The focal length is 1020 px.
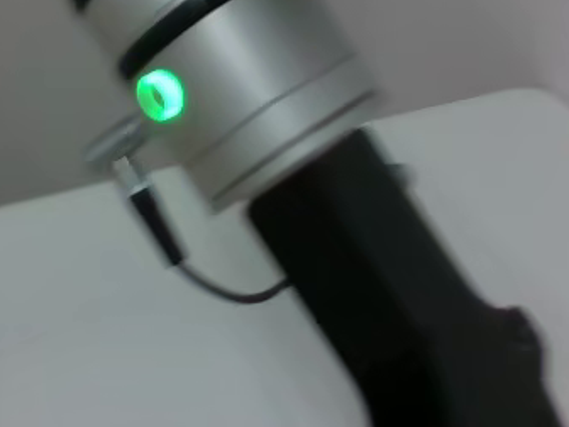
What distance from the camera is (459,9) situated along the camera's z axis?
2.770ft

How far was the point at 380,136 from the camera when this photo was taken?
2.433 ft

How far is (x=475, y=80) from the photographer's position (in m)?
0.853

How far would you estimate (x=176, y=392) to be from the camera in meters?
0.517

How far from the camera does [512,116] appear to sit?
751 millimetres

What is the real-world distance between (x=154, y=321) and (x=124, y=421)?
0.081 metres

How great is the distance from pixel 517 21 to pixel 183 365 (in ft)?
1.293

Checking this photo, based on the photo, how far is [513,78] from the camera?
0.799 metres

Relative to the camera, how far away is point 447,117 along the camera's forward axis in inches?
29.83

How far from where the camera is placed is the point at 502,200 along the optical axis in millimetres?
650

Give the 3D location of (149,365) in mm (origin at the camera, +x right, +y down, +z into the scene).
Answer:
(-71, 80, 538)

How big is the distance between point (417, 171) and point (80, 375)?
10.80 inches

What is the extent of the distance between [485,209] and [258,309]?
0.165 metres

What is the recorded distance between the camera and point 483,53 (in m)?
0.829

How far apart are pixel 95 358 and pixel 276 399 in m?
0.106

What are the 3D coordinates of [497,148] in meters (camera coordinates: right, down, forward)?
(0.144, -0.045, 0.710)

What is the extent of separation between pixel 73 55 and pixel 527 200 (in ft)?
1.645

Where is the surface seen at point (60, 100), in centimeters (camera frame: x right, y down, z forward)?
(-22.2, -11.2, 100.3)
